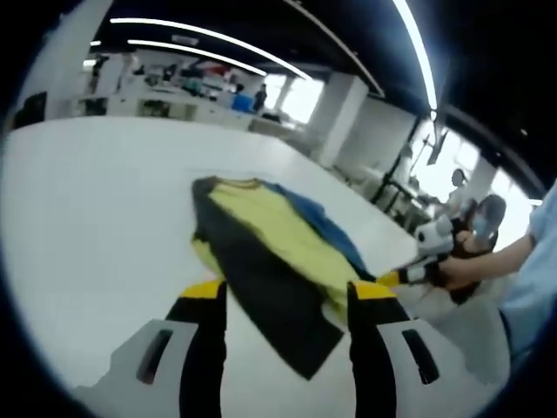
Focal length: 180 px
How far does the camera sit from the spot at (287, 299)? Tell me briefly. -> About 21.9 cm from the camera.
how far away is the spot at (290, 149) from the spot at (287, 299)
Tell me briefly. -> I get 99.3 cm.
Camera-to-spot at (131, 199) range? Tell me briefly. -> It's roughly 24.3 cm from the lens.
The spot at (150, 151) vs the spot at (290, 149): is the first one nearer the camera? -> yes
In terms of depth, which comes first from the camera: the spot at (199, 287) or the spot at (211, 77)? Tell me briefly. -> The spot at (199, 287) is in front.
